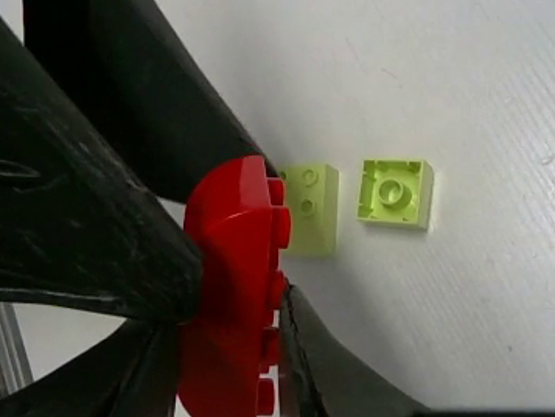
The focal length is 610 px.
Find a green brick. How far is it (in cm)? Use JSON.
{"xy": [310, 182], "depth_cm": 31.9}
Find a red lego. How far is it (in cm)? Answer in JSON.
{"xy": [237, 220], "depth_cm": 12.2}
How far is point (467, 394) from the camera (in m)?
0.289
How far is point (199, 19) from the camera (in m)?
0.398
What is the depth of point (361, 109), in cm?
33.5
